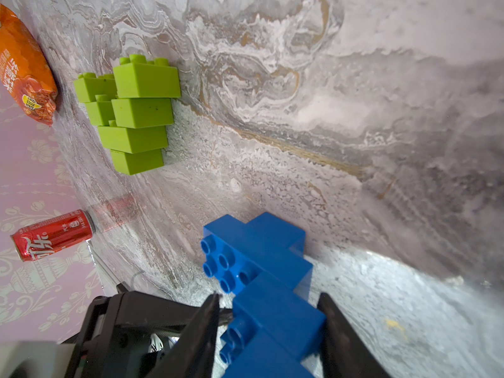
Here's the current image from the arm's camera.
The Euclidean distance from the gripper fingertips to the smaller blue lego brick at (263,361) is 1 inch.
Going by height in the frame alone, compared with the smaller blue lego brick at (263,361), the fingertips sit higher.
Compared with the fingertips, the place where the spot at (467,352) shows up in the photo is lower.
